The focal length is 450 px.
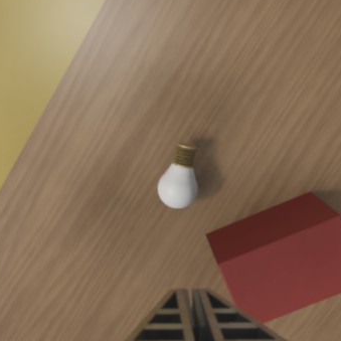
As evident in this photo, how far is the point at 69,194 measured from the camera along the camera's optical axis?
0.312 metres

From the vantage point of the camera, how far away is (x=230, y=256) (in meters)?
0.282

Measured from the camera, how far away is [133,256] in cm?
32.7

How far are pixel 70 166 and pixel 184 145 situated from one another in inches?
3.16

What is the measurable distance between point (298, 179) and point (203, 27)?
124mm

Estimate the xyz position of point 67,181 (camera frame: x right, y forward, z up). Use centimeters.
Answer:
(-7.1, 30.9, -0.8)

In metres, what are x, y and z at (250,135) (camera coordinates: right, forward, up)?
(0.055, 0.311, 0.024)

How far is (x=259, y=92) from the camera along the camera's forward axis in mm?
304

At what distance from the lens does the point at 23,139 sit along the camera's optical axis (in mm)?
300

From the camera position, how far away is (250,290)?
0.931ft

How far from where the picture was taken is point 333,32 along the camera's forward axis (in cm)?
29.9

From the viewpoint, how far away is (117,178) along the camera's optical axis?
312 mm

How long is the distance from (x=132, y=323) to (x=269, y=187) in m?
0.144
